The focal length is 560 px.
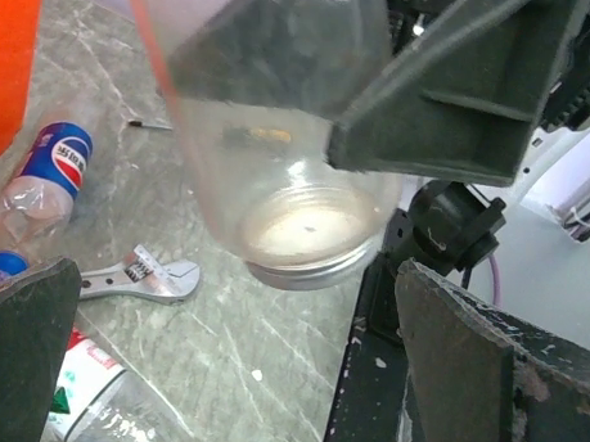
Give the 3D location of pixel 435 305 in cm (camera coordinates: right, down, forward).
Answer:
(2.9, 1.8, 12.0)

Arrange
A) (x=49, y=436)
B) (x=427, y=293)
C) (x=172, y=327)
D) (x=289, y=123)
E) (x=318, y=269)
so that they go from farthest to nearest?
(x=172, y=327) > (x=49, y=436) > (x=318, y=269) > (x=289, y=123) > (x=427, y=293)

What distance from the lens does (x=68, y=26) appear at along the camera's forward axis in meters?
0.719

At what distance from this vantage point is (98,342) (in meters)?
0.455

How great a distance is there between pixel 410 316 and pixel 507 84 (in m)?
0.095

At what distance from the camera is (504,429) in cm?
8.8

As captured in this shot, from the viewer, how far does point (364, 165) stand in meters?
0.154

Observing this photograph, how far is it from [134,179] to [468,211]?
34.2cm

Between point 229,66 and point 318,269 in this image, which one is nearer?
point 229,66

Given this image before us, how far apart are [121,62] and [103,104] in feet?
0.311

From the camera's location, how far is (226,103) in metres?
0.147

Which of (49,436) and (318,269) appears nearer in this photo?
(318,269)

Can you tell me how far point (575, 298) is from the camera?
75.2 centimetres

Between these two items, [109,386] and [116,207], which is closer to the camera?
[109,386]

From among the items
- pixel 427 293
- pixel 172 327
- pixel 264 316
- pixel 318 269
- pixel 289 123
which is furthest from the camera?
pixel 264 316

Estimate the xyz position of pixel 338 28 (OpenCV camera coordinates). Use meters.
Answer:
(0.011, -0.050, 0.143)

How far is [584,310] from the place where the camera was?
0.744m

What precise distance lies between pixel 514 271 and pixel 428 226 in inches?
9.83

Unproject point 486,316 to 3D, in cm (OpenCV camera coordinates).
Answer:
(3.5, 1.8, 10.6)

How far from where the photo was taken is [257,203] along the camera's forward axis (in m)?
0.165

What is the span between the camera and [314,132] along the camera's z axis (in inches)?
6.02

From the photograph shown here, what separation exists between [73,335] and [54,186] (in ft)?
0.489

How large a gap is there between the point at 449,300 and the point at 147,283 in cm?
41.7
